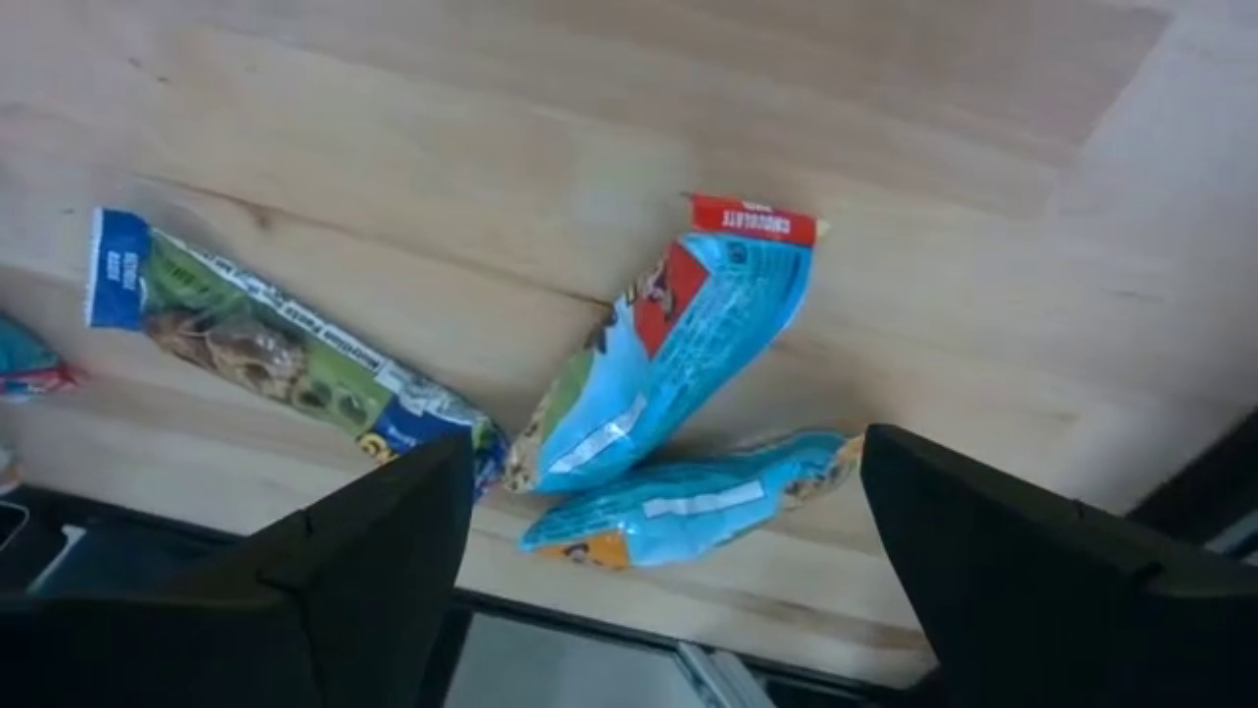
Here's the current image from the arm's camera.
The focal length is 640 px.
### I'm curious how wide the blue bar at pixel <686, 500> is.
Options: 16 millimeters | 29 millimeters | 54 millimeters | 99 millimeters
29 millimeters

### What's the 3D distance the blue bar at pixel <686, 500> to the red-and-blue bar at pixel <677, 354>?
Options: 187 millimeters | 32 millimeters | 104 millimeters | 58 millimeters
58 millimeters

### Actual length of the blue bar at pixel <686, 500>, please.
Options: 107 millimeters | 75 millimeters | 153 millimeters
107 millimeters

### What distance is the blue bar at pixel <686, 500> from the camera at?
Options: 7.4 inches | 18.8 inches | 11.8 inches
7.4 inches

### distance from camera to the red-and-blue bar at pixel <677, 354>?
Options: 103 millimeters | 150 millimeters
150 millimeters

